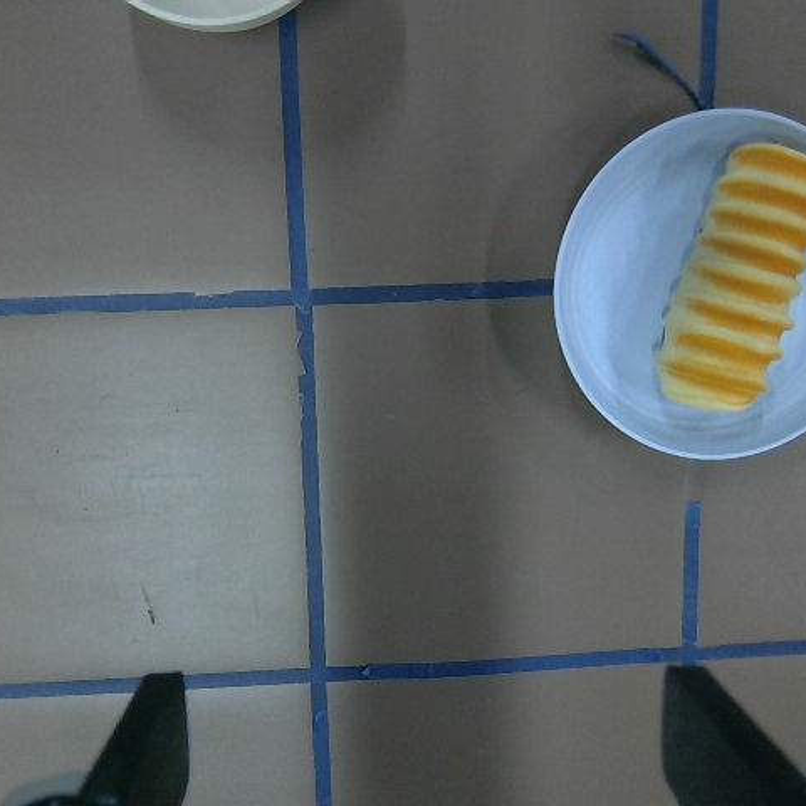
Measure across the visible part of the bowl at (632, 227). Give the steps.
True span ~ 20.0 cm
Edges: (722, 109), (722, 459)
Span in pixels = 459 - 109 = 350 px
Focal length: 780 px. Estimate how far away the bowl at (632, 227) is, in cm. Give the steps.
Depth = focal length * true span / span in pixels = 780 * 20.0 / 350 = 44.6 cm
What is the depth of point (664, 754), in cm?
14.6
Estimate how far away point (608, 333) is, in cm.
47.1
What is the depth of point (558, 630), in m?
0.499
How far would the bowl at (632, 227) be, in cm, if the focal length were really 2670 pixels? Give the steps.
Depth = focal length * true span / span in pixels = 2670 * 20.0 / 350 = 152.6 cm
